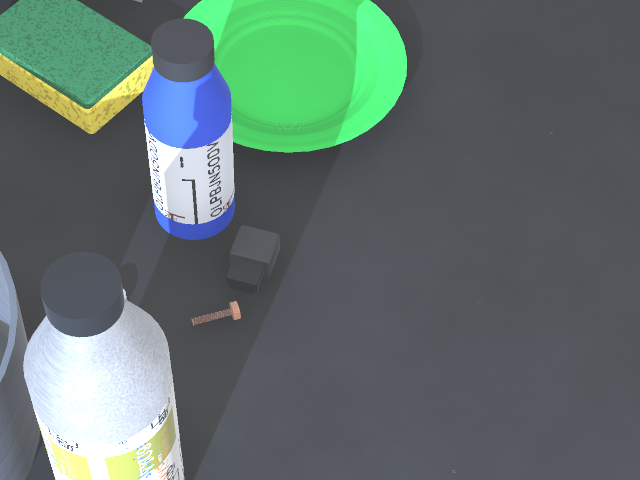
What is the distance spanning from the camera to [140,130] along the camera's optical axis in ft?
2.528

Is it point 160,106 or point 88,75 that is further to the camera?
point 88,75

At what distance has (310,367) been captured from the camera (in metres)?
0.683

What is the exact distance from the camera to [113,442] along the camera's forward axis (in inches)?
21.05

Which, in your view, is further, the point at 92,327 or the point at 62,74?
the point at 62,74

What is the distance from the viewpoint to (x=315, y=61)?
801mm

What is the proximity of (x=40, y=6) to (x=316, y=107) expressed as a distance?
0.176m

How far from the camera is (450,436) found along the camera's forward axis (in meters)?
0.663

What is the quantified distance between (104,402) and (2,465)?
0.376 ft

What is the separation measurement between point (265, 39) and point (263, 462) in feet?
0.926

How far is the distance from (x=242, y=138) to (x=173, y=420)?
0.226 meters

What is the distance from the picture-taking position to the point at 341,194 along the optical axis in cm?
74.8

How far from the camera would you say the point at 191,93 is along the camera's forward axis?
0.639 m

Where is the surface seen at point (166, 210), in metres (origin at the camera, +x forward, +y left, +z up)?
(0.712, 0.083, 0.016)

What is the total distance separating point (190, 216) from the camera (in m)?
0.709

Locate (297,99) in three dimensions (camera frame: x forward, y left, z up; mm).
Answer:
(783, 13, 84)

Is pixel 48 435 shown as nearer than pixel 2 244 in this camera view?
Yes
